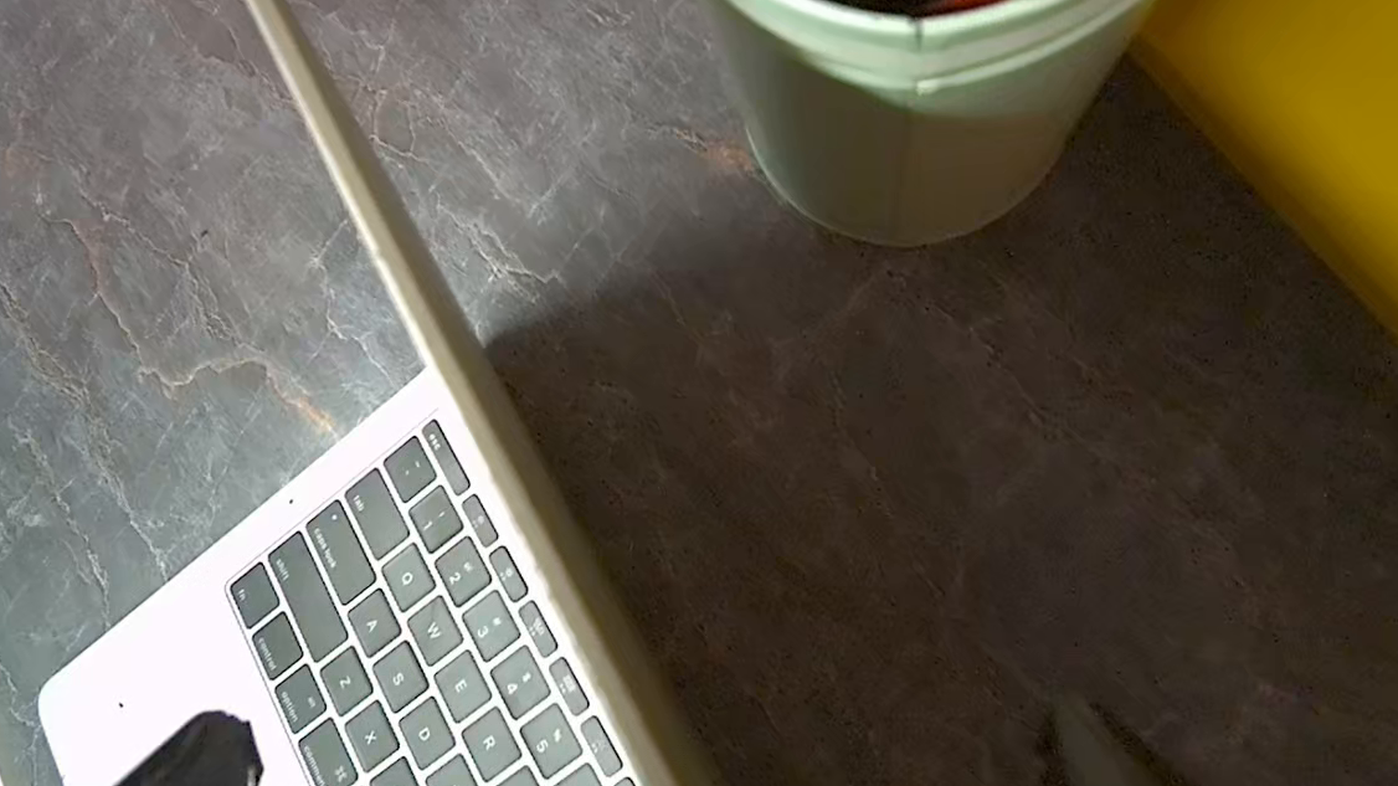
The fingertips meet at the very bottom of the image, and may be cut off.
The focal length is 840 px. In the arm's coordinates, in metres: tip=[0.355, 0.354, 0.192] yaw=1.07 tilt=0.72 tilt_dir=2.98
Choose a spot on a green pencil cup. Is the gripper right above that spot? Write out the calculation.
Green pencil cup: at (910, 121)
Going straight down, the gripper lands at: (793, 577)
Offset right in the picture ≈ 0.037 m
Offset up in the picture ≈ 0.090 m
Picture right, in the arm's axes = (cos(yaw), sin(yaw)) = (cos(1.07), sin(1.07)) = (0.480, 0.877)
Picture up, in the arm's axes = (-sin(yaw), cos(yaw)) = (-0.877, 0.480)
Move = offset right × picture right + offset up × picture up = 0.037 × (0.480, 0.877) + 0.090 × (-0.877, 0.480) = (-0.061, 0.076) m
New position = tip + move = (0.355, 0.354) + (-0.061, 0.076) = (0.294, 0.430) m
Distance to move = √((-0.061)² + 0.076²) = 0.097 m
Lined up (within 0.02 m)? 0.097 ≥ 0.02, so no
